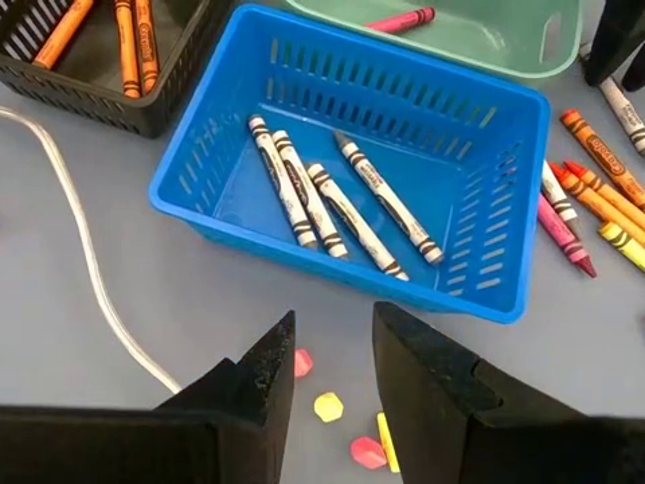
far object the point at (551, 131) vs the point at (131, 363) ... the point at (551, 131)
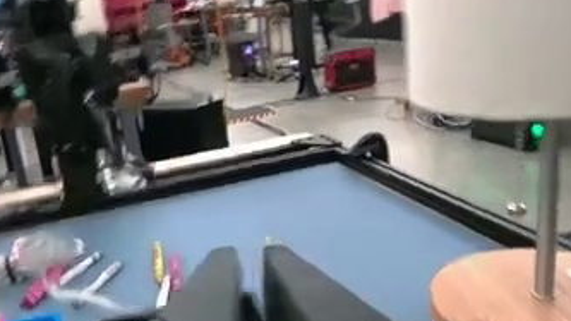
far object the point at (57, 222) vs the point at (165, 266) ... the point at (57, 222)
